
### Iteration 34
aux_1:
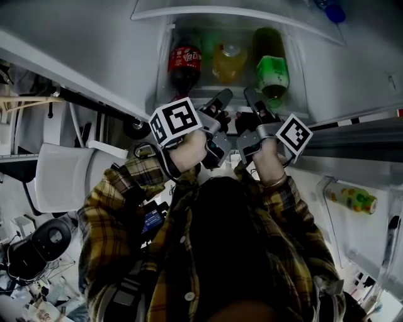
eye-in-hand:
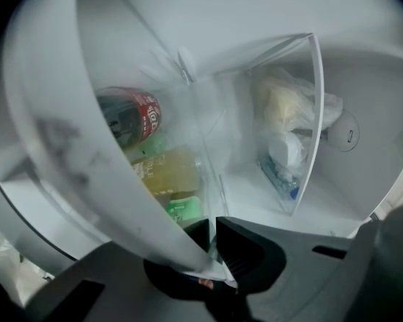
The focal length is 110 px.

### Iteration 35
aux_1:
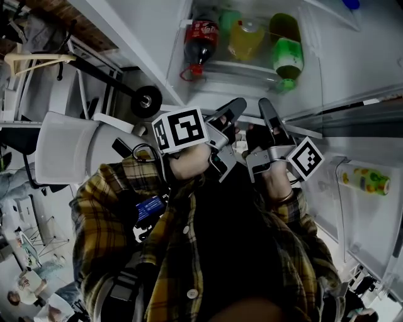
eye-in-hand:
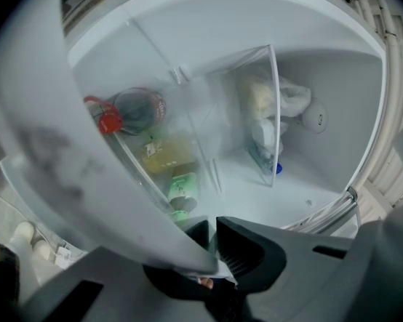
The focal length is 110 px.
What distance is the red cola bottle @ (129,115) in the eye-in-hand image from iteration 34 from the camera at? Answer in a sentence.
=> The red cola bottle @ (129,115) in the eye-in-hand image from iteration 34 sits about 15 cm away.
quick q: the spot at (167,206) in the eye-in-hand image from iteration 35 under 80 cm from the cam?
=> yes
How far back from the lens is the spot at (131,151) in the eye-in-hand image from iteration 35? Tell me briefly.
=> About 28 cm.
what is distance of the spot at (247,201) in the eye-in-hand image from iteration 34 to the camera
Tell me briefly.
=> About 34 cm.
